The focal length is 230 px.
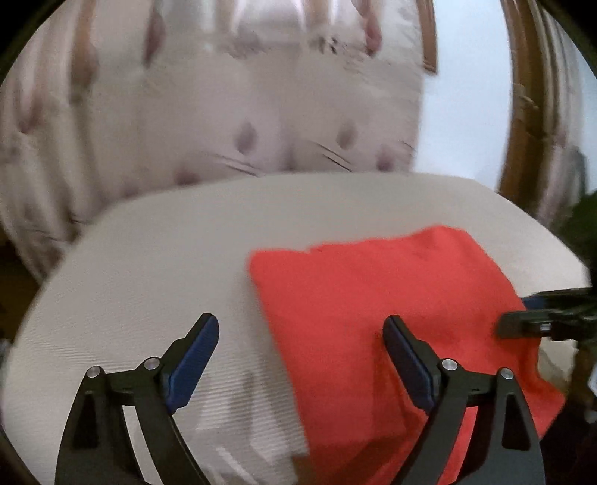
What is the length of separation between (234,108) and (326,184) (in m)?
0.266

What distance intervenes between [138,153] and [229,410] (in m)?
0.541

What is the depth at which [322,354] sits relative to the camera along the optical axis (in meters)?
0.111

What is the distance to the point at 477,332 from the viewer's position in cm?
11.4

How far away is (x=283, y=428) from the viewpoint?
0.377ft

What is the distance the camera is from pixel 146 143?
39.2 cm

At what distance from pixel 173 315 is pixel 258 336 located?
0.275 feet

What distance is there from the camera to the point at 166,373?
0.198ft

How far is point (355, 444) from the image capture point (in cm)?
7.5

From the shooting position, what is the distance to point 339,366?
0.105m

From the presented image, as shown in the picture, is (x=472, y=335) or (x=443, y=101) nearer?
(x=472, y=335)

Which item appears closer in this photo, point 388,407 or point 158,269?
point 388,407

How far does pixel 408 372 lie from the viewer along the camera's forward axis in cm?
7.6

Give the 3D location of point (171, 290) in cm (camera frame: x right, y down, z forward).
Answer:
(-13.3, 4.1, 21.0)

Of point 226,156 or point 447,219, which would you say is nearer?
point 447,219

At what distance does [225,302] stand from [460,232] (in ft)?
0.808

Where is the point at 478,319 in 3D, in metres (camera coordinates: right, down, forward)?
(0.124, 0.047, 0.118)

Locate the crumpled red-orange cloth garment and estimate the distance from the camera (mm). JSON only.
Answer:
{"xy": [373, 306], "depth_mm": 137}
